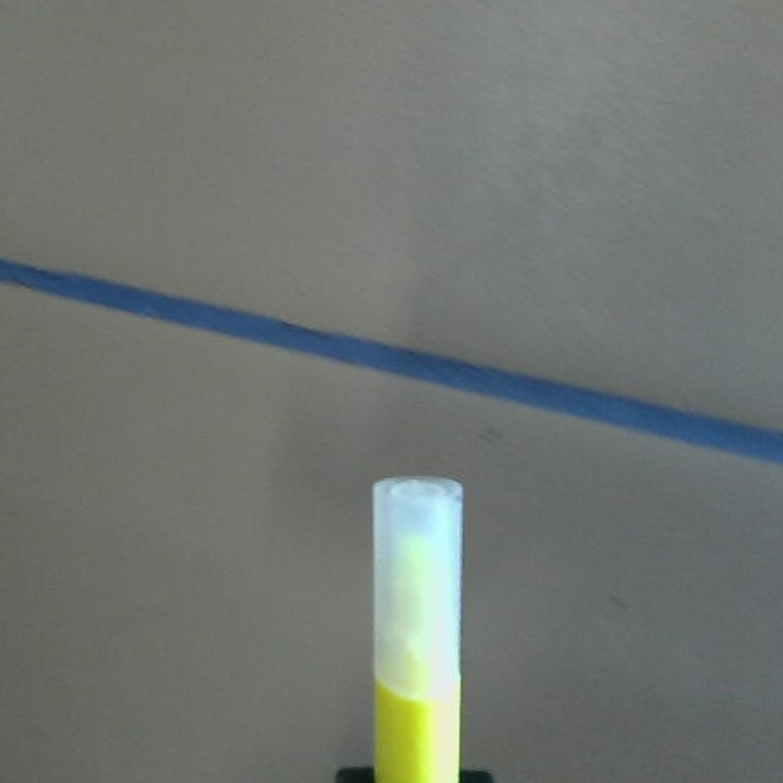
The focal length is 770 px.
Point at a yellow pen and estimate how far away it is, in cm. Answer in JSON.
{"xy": [414, 673], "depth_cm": 13.1}
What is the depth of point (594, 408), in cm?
26.3
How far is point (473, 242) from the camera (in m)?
0.278
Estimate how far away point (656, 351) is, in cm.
26.4
